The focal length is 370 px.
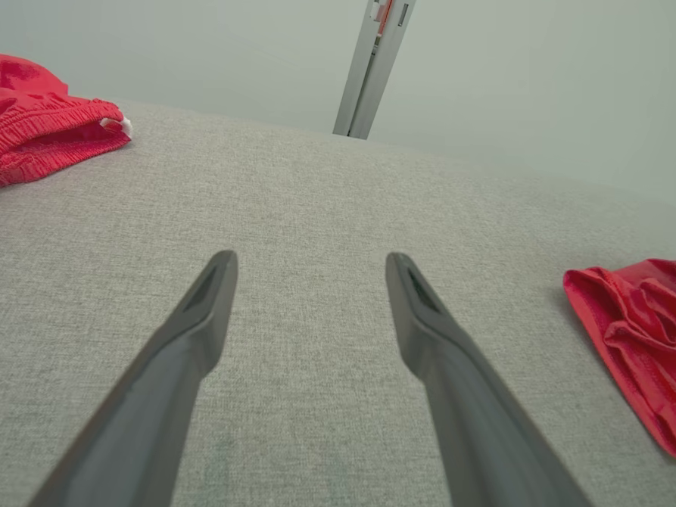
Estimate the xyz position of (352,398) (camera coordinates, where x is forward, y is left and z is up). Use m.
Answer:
(0.183, -0.007, -0.071)

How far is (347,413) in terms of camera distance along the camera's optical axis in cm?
17.8

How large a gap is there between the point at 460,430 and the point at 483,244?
0.267m

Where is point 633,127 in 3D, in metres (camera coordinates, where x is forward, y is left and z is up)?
(0.861, -0.655, 0.281)

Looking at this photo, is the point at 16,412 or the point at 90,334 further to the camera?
the point at 90,334

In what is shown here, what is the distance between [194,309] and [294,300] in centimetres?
13.5

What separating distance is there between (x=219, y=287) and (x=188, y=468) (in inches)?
3.94

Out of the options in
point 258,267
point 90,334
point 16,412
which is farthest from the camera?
point 258,267

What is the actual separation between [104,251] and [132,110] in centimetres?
22.5

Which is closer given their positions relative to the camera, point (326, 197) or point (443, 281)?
point (443, 281)

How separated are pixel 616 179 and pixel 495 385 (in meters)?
1.116

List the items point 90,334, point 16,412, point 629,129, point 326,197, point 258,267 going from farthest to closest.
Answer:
point 629,129 > point 326,197 > point 258,267 > point 90,334 > point 16,412

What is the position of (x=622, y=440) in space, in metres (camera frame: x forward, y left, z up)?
(0.215, -0.156, -0.103)

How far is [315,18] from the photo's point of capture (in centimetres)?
61.3

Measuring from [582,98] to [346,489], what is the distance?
91.4cm

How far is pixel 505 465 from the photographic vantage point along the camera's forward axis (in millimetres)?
59

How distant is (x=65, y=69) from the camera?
22.96 inches

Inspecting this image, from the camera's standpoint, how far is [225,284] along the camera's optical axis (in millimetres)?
91

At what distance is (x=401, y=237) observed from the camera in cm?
28.8

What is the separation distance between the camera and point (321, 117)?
2.388 ft

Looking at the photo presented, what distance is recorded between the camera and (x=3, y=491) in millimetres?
118

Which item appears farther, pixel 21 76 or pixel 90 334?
pixel 21 76

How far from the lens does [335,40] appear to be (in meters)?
0.642
